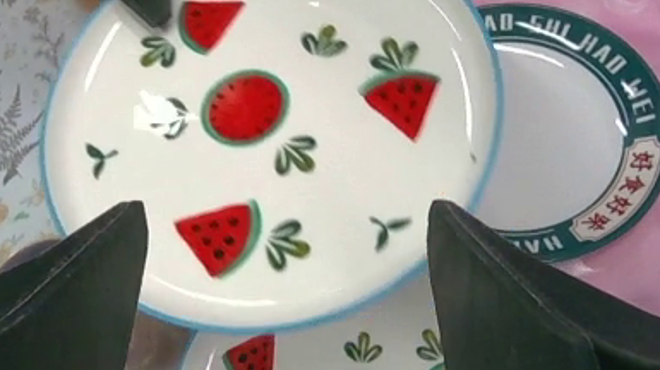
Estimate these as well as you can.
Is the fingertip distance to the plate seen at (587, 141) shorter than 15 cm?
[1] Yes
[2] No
[2]
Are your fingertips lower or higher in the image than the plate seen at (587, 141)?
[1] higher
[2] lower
[2]
